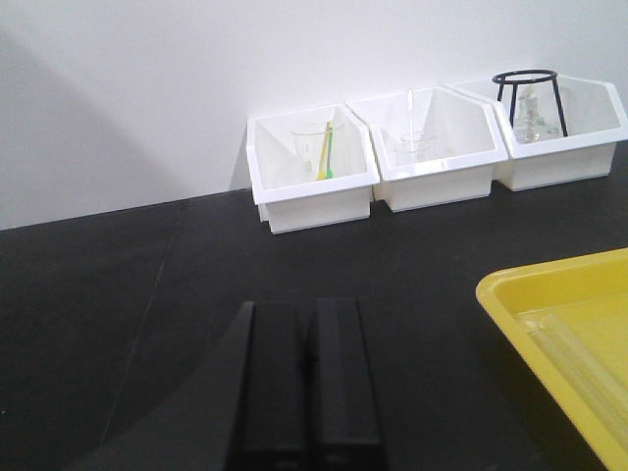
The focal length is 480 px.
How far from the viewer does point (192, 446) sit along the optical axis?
66mm

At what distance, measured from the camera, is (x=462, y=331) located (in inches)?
15.53

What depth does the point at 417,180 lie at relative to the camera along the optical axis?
1.984ft

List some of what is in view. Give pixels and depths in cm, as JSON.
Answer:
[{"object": "black tabletop", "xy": [148, 285], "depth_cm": 55.1}]

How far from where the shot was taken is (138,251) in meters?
0.639

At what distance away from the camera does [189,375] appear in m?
0.400

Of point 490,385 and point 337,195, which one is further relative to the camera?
point 337,195

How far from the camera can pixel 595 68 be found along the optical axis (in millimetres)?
802

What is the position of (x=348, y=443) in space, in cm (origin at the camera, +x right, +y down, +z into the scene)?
(0.7, 3.4, 7.2)

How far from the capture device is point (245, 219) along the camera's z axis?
2.249 feet

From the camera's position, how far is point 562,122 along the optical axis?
689mm

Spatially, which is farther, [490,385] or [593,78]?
[593,78]

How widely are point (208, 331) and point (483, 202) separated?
0.378 metres

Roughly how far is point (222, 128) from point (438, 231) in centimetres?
38.8

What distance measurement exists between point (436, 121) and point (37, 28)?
60.5cm

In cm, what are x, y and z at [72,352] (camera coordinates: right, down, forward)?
(-21.4, 12.8, 45.2)

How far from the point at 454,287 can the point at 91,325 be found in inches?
14.14

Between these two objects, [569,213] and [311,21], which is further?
[311,21]
